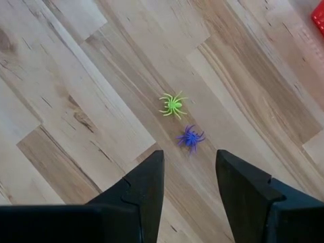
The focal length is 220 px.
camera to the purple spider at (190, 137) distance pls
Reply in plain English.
Roughly 25.7 cm.
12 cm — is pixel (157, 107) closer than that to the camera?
No.
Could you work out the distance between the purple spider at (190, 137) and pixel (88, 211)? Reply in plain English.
I'd say 22.7 cm.
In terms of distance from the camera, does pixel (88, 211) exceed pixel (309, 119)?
No.
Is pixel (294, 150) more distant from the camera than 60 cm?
No.
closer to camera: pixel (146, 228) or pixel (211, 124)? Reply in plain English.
The nearer one is pixel (146, 228).
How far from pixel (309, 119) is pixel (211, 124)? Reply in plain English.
11.9 cm or so.
